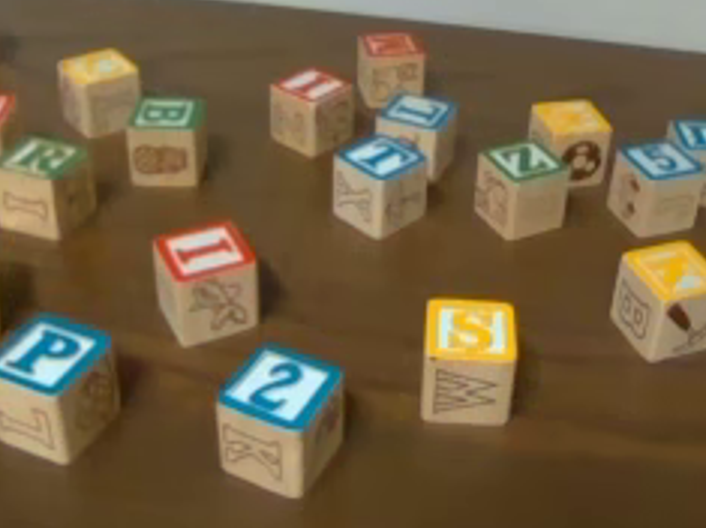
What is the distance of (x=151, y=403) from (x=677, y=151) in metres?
0.247

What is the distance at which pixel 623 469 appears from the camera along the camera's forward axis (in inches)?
12.55

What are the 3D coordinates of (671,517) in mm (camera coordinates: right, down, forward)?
(100, 79, 304)

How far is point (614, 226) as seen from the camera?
1.410 ft

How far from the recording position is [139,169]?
446 millimetres

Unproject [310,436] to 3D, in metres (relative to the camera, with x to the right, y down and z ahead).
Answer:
(-0.012, 0.051, 0.300)

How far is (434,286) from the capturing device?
1.295 ft

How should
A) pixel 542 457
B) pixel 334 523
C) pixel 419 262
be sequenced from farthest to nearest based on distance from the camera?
pixel 419 262 → pixel 542 457 → pixel 334 523

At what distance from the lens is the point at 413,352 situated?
14.31 inches

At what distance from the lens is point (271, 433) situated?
0.974ft

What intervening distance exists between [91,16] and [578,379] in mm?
402

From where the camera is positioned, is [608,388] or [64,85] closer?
[608,388]

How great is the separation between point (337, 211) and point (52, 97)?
18.4 cm

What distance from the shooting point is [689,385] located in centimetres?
35.1

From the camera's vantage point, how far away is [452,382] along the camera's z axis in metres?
0.324

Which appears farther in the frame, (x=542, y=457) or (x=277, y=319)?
(x=277, y=319)

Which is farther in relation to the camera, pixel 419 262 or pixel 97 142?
pixel 97 142

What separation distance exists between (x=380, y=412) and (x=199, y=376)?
6.5cm

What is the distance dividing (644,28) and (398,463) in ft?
1.244

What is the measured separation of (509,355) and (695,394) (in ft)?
0.265

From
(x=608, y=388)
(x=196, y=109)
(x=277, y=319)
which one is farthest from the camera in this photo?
(x=196, y=109)

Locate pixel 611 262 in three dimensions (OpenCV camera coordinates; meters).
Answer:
(0.111, -0.001, 0.409)

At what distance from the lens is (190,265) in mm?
354
